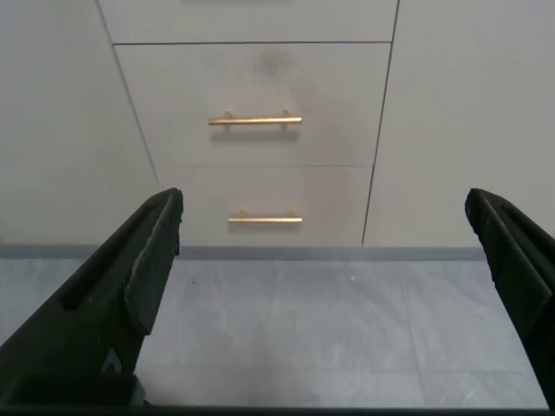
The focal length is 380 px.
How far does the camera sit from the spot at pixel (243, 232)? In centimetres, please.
approximately 82.5 cm
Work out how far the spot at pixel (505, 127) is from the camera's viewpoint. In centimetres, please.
approximately 61.1 cm
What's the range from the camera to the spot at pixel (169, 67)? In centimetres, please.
approximately 57.4 cm
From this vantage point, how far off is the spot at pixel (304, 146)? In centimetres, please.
approximately 65.9 cm
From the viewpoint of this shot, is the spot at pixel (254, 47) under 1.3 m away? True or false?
true
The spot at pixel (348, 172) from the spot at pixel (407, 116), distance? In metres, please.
approximately 0.146 m
